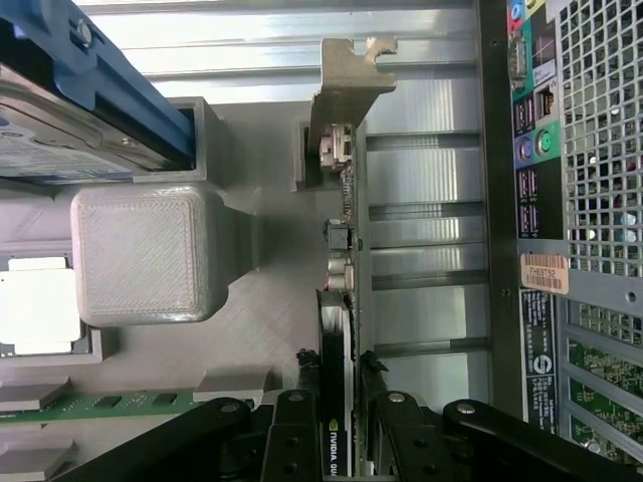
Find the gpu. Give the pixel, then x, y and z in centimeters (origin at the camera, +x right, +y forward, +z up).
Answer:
(338,301), at (0.6, 14.3, -2.0)

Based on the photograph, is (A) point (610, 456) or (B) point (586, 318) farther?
(A) point (610, 456)

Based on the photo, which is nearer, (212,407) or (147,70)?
(212,407)

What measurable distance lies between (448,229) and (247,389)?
0.140m

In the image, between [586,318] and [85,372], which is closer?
[586,318]

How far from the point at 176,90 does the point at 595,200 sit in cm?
21.3

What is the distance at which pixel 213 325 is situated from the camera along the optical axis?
8.61 inches

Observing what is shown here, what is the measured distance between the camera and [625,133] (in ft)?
0.451

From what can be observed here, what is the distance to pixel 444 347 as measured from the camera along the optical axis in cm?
22.9

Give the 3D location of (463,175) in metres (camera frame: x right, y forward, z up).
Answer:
(0.082, 0.226, 0.040)

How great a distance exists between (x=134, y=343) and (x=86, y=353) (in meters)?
0.023

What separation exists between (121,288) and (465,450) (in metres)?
0.085

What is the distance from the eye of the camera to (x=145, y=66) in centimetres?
22.1

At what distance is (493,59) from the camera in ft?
0.676

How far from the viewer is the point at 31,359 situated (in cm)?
20.1

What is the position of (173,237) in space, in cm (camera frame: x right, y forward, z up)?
(-2.9, 7.7, 0.2)

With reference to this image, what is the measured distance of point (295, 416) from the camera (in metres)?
0.093

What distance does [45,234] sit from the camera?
0.212m
